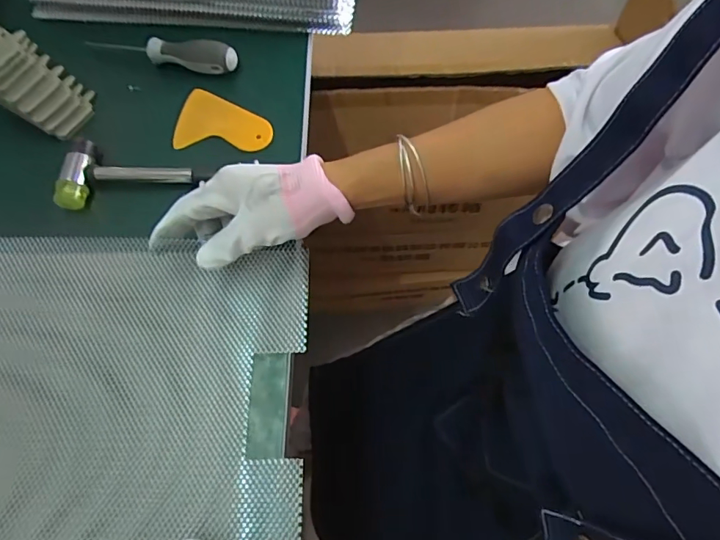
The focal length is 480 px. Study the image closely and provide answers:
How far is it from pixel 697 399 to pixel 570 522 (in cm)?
8.8

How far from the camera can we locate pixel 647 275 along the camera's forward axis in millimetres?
209

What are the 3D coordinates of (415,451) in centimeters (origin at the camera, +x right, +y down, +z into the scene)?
(5.6, 18.5, 48.7)

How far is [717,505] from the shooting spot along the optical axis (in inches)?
6.94

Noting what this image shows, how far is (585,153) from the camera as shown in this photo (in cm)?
26.7

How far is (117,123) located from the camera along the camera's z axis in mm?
455

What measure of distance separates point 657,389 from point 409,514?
1.053 feet

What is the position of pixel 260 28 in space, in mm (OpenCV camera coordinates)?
(-102, -247, 487)

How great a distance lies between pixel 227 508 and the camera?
32.8cm

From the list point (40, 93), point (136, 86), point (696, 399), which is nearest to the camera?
point (696, 399)

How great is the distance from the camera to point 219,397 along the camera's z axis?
36.2 centimetres

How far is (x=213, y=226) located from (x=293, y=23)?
0.790 ft

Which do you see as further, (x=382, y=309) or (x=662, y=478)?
(x=382, y=309)

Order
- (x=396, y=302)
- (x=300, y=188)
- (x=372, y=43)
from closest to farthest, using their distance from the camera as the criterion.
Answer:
(x=300, y=188), (x=372, y=43), (x=396, y=302)

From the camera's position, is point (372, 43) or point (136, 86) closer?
point (136, 86)

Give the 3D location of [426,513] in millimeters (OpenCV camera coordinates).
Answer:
(62, 230, 451)

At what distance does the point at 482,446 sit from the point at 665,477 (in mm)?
291

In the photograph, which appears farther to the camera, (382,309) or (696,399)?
(382,309)

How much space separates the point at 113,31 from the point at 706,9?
50.3cm

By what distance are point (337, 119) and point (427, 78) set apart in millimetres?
168

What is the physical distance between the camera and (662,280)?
7.99 inches

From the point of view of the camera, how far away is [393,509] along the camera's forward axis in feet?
1.510

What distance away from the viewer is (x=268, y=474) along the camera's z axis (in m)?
0.334
